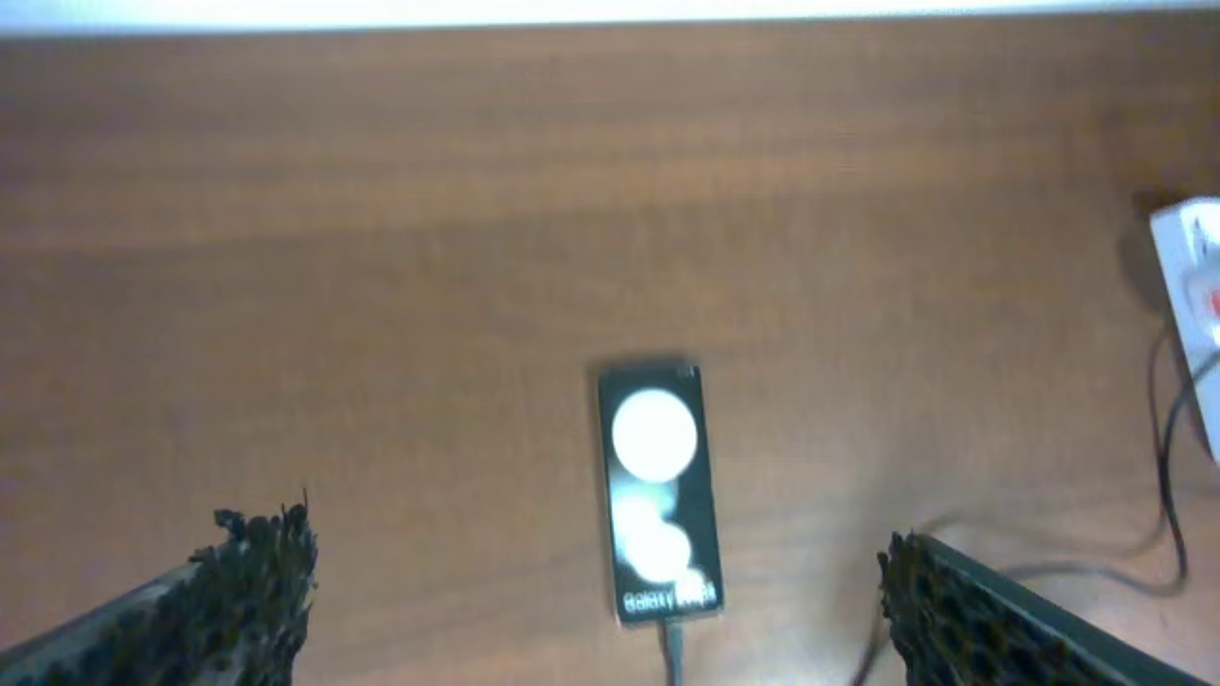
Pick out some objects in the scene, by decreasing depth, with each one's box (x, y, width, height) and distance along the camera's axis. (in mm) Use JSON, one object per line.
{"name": "black rectangular device", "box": [599, 360, 125, 263], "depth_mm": 396}
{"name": "black cable", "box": [661, 619, 23, 67], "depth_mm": 394}

